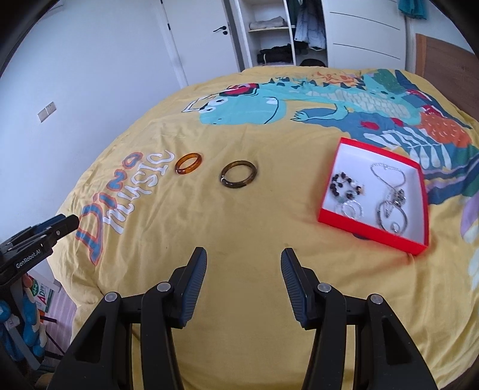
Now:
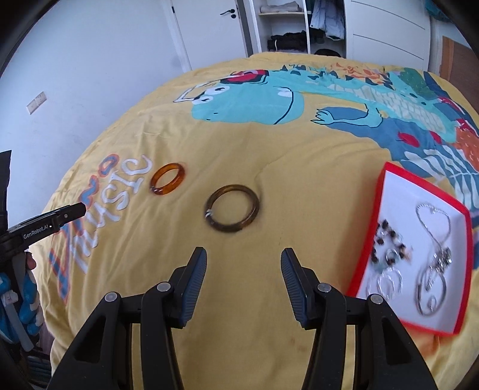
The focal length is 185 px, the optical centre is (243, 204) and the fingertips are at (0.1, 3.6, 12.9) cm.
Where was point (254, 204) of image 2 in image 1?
[253, 170]
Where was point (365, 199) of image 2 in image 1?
[328, 164]
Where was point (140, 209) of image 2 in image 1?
[168, 184]
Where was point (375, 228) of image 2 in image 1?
[333, 177]
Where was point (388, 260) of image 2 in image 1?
[347, 195]
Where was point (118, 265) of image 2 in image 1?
[154, 219]
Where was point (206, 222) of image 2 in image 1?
[221, 183]
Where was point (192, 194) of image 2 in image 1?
[208, 170]
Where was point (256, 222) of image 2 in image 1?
[255, 180]
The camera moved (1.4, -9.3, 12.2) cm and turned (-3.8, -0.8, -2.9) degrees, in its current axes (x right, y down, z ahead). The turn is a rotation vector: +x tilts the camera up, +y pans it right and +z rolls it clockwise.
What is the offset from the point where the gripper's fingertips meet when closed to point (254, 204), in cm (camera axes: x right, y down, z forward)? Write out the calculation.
Match in image 1: (253, 170)
Lens distortion: small
Without the rotation = (253, 170) rotated by (3.8, 0.8, 2.9) degrees = (258, 158)
Shift in y = 158 − 204 = -46 px
Pixels from centre = 158 − 204 = -46 px
Depth = (focal length × move down − pixels from centre × move ahead) / shift = (185 × (-9.3) − (-46) × 12.2) / (-46) = (-1720.5 − (-561.2)) / (-46) = -1159.3 / (-46) = 25.2 cm
Right of the camera = (x − centre x) × depth / focal length = (254 − 243) × 25.2 / 185 = 1.5 cm
Down from the camera = (y − centre y) × depth / focal length = (204 − 204) × 25.2 / 185 = 0.0 cm
From the fingertips = (right, down, depth) − fingertips = (1.5, 0.0, 25.2) − (0.1, 3.6, 12.9) = (1.4, -3.6, 12.3) cm
Between the fingers? no
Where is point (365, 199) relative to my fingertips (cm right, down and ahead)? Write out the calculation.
Match in image 1: (328, 164)
Lens distortion: too large to triangulate
Estimated depth ≈ 22.0 cm
Right of the camera ≈ 17.1 cm
Down from the camera ≈ -0.7 cm
From the fingertips = (right, down, depth) − fingertips = (17.1, -0.7, 22.0) − (0.1, 3.6, 12.9) = (17.0, -4.3, 9.1) cm
Between the fingers? no
